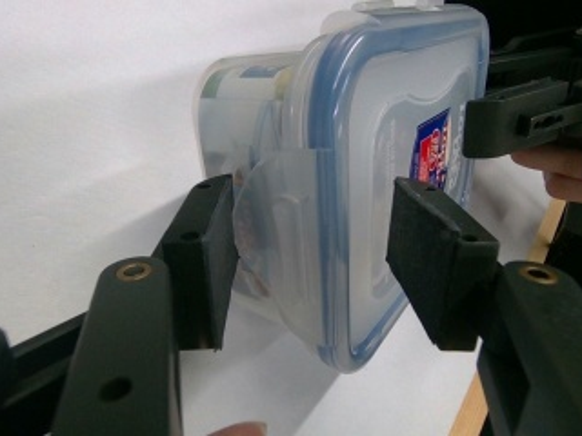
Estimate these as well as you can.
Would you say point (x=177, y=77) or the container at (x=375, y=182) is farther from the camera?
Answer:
Point (x=177, y=77)
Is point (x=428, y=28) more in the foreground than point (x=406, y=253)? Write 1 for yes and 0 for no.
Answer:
0
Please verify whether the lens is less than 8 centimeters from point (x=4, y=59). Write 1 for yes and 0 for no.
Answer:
0
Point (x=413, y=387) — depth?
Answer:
17.2 centimeters
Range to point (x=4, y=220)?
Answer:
11.4 centimeters
